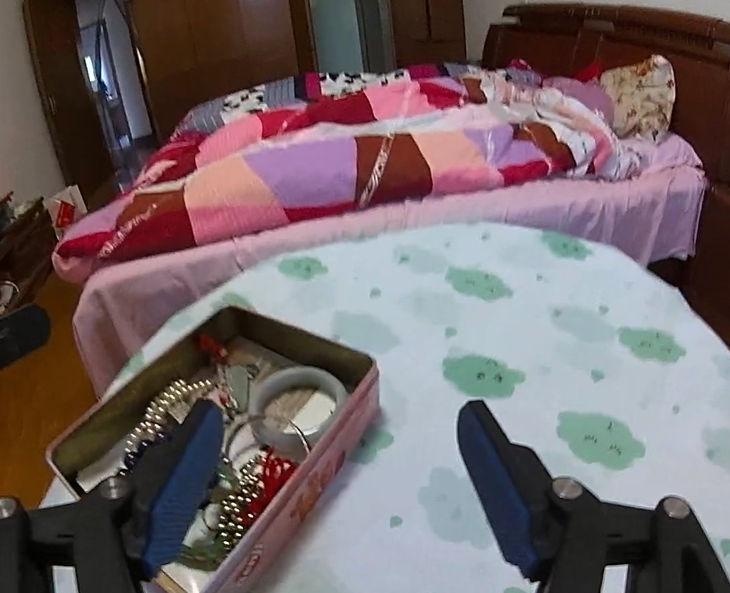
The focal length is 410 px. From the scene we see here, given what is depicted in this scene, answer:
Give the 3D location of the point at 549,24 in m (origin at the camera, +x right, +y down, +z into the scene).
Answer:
(1.084, -1.543, 1.799)

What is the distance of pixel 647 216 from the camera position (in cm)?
100.5

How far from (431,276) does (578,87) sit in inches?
53.29

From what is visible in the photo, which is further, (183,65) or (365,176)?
(183,65)

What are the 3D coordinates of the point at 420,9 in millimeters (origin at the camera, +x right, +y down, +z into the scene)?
(493, -2317, 2725)

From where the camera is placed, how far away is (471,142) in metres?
1.01

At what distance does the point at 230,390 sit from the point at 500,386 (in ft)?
0.69

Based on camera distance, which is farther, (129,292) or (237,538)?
(129,292)

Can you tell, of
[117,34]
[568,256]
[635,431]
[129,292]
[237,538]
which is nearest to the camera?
[237,538]

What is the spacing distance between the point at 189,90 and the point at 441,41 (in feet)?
6.88

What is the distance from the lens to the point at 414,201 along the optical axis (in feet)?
3.05

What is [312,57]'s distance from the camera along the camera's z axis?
2.65 metres

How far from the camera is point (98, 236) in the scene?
0.81 metres

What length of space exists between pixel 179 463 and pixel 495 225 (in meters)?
0.47

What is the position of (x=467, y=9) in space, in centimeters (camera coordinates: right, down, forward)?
(90.6, -238.6, 274.3)

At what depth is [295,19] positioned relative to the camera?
2.58 meters

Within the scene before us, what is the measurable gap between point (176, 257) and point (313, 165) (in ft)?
1.20

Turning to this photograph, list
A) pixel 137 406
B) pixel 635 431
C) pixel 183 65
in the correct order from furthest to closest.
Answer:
pixel 183 65 > pixel 137 406 > pixel 635 431

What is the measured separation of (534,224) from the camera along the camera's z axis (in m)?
0.94

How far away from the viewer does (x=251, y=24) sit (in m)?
2.55

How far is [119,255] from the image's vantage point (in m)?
0.81

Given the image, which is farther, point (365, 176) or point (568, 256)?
point (365, 176)

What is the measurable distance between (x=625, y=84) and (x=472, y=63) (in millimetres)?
1836
